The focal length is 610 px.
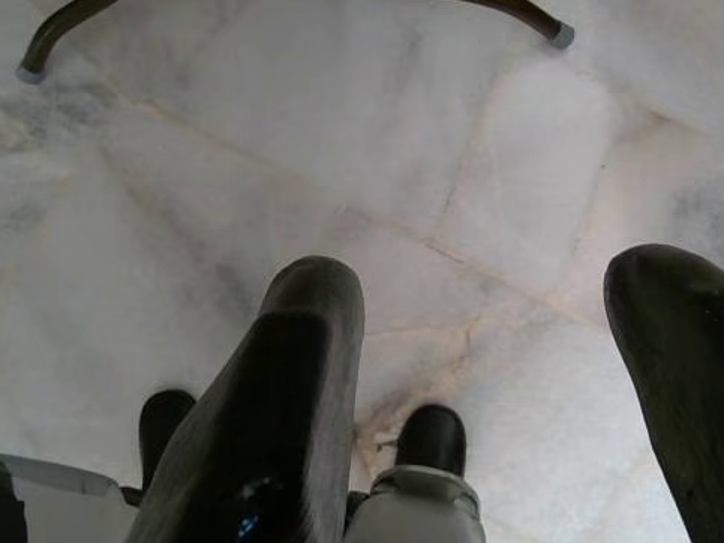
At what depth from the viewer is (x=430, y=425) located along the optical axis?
0.622 metres

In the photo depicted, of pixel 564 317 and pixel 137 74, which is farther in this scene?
pixel 137 74

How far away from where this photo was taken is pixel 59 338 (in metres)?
0.691

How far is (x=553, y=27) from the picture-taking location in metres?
0.631

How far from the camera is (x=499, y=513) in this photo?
622mm

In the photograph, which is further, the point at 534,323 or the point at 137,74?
the point at 137,74

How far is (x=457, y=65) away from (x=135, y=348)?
472 millimetres

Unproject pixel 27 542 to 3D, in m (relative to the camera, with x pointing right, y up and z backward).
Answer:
(-0.189, -0.154, -0.366)

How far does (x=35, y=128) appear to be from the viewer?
72.3 cm

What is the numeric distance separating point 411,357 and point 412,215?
6.02 inches

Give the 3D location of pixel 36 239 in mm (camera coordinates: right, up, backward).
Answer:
(-361, 36, -706)

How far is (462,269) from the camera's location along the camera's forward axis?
648 millimetres

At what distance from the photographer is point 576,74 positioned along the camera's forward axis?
0.661 meters

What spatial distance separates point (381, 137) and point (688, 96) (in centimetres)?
34.5

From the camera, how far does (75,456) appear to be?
67.5cm

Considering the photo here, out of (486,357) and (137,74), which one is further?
(137,74)

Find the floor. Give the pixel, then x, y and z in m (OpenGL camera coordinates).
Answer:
[556,140], at (0.215, 0.144, -0.654)

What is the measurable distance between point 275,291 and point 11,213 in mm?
729
